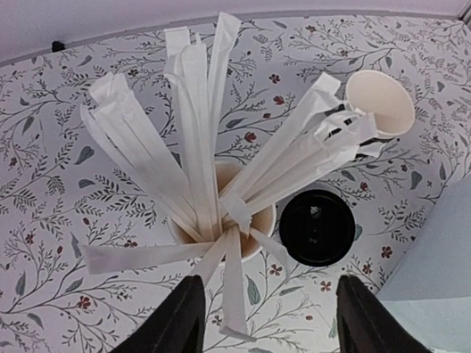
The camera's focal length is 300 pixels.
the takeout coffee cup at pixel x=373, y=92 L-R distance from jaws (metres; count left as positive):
-0.125
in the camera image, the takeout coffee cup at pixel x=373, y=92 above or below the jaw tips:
above
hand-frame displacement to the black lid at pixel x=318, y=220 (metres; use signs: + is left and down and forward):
-0.056, 0.154, 0.211
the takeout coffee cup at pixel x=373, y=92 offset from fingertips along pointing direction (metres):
0.283
